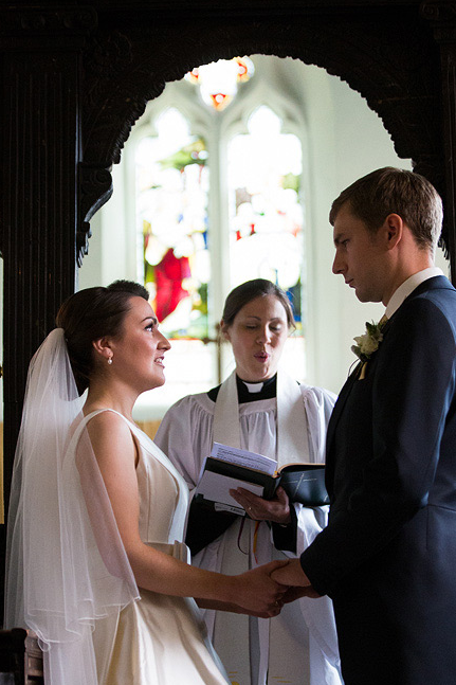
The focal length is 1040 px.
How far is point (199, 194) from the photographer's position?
1254cm

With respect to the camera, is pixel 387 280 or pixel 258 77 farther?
pixel 258 77

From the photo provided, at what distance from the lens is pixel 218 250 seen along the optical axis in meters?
12.3

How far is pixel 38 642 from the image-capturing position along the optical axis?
9.39ft

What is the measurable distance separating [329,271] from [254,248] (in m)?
1.00

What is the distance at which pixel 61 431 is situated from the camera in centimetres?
317

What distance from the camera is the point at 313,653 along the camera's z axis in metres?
3.82

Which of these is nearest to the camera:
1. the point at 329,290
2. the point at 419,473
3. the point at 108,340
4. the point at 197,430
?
the point at 419,473

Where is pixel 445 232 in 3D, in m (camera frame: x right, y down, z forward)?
(0.85, -0.43, 4.07)

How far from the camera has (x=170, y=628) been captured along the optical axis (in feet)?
10.1

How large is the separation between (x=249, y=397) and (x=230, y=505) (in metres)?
0.75

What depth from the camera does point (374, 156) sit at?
11.9 metres

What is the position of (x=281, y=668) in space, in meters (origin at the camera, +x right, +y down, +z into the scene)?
(0.20, 1.21, 3.81)

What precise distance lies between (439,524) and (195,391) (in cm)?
874

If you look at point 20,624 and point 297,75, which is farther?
point 297,75

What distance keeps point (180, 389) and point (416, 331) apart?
8.92 m

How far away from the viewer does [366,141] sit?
11956 millimetres

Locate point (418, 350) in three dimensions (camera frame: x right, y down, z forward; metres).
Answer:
(0.51, 0.02, 2.77)

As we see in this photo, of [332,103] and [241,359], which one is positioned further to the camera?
[332,103]

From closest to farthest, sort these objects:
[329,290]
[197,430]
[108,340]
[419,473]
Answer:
[419,473] < [108,340] < [197,430] < [329,290]

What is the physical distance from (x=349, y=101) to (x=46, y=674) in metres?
10.1

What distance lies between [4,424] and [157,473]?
0.92 m

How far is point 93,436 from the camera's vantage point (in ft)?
10.3
